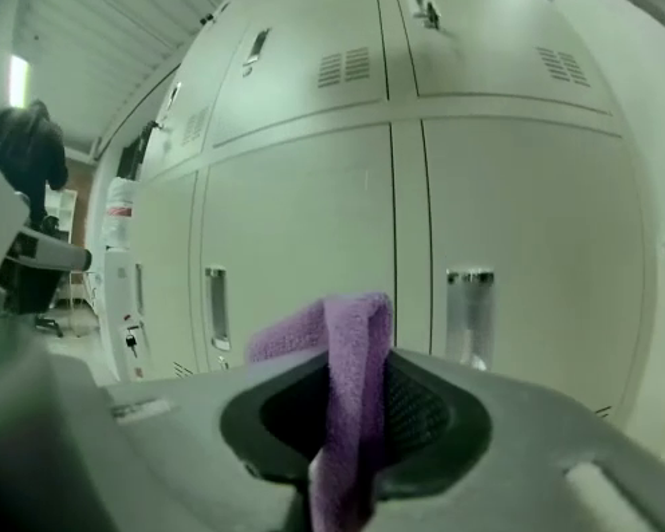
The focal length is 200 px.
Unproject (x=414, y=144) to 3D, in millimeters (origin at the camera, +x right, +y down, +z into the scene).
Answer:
(76, -115, 160)

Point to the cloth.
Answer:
(354, 412)

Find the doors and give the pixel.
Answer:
(522, 211)

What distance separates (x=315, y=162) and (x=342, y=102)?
8.0cm

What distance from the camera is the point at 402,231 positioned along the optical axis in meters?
0.168

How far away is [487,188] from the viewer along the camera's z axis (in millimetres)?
138

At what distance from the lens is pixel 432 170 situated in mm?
156

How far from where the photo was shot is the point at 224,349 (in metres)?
0.256

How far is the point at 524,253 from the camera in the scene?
0.128 meters

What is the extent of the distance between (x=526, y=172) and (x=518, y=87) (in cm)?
10.9

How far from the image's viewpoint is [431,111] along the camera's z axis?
151 mm

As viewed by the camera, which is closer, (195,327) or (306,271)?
(306,271)

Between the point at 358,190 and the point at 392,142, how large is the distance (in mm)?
59

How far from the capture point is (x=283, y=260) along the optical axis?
0.703 feet

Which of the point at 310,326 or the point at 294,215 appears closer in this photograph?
the point at 310,326

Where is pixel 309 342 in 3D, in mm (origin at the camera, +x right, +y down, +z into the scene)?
(-15, 46, 121)

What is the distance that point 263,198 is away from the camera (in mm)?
224

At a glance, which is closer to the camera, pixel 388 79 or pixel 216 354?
pixel 388 79

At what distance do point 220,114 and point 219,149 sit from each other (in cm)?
7.5
